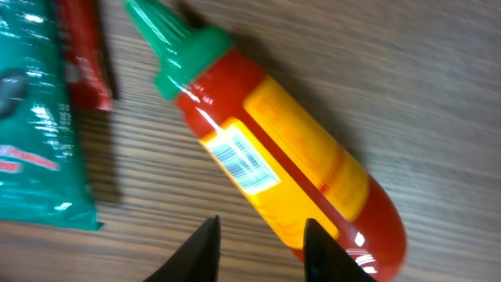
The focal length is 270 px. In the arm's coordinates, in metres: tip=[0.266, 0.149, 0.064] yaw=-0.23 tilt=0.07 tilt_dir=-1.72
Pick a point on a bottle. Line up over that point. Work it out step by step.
Bottle: pixel (301, 181)
Going straight down, the gripper lands at: (261, 183)
Gap right in the image ≈ 0.018 m
Gap up in the image ≈ 0.001 m
Image right, in the arm's axes = (cos(yaw), sin(yaw)) = (cos(-0.23), sin(-0.23)) = (0.974, -0.228)
Image up, in the arm's axes = (-sin(yaw), cos(yaw)) = (0.228, 0.974)
Move = gap right * image right + gap up * image up = 0.018 * (0.974, -0.228) + 0.001 * (0.228, 0.974) = (0.018, -0.003) m
Target = tip + move = (0.266, 0.149) + (0.018, -0.003) = (0.284, 0.146) m
Distance to move = sqrt(0.018^2 + (-0.003)^2) = 0.018 m
Lined up before the move (within 0.02 m)? 0.018 < 0.02, so yes
